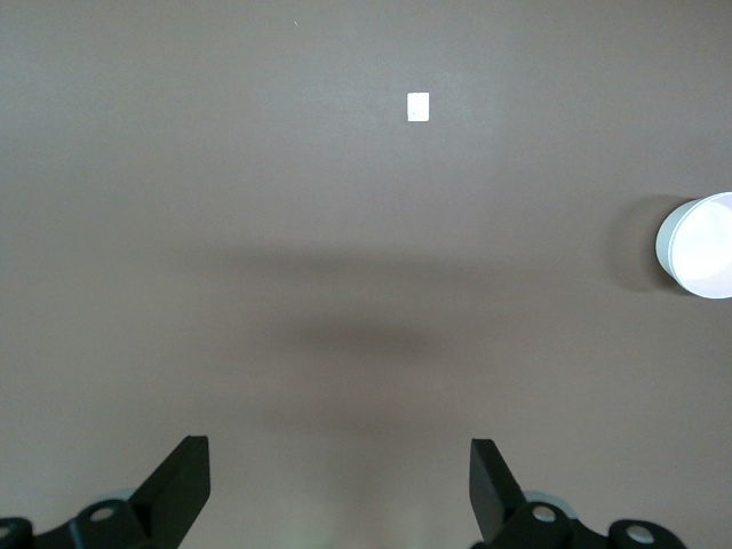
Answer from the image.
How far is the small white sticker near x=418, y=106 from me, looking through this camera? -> 19.4 inches
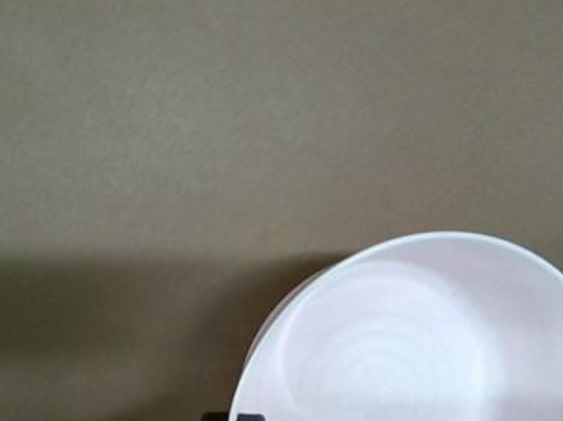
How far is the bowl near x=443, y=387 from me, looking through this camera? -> 7.8 inches
